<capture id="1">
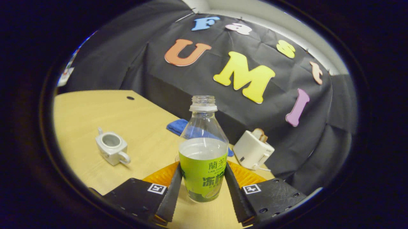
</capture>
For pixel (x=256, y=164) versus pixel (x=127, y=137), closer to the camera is pixel (x=127, y=137).
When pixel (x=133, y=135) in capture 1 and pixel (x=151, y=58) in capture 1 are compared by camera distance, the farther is pixel (x=151, y=58) in capture 1.
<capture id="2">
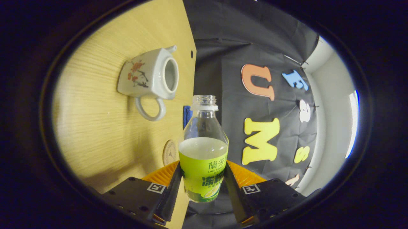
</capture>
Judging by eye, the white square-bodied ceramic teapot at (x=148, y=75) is 85 millimeters from the camera.
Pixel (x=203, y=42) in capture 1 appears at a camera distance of 635 millimeters.
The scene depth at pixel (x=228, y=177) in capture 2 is 99 millimeters.
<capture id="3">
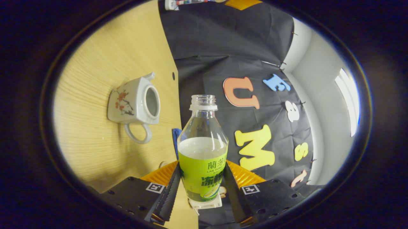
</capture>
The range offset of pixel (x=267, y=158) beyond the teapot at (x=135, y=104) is 513 millimeters.
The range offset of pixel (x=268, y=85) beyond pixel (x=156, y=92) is 753 millimeters.
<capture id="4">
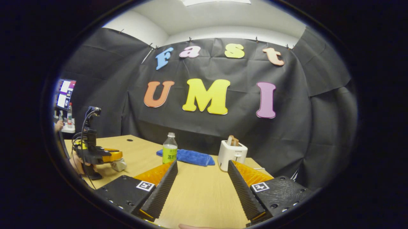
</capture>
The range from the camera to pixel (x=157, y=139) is 857 millimeters.
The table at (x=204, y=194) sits 267 millimeters from the camera.
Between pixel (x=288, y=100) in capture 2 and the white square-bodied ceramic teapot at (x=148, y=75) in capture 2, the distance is 1026 millimeters.
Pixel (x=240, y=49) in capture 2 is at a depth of 739 millimeters.
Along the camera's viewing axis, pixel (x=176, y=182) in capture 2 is 89 millimeters out.
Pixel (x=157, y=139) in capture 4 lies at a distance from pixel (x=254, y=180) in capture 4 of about 933 millimeters.
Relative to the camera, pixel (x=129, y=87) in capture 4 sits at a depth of 1044 millimeters.
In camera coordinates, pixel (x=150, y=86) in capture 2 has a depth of 88 millimeters.
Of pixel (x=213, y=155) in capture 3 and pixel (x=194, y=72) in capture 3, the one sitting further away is pixel (x=194, y=72) in capture 3.
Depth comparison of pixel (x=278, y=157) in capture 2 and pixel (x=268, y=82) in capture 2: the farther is pixel (x=268, y=82) in capture 2.
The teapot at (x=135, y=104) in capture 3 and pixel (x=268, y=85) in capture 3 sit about 1170 millimeters from each other.
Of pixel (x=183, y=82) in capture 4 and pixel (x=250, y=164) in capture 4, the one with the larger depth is pixel (x=183, y=82) in capture 4.
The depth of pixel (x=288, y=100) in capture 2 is 697 millimeters.
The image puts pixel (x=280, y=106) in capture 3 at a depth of 818 millimeters.
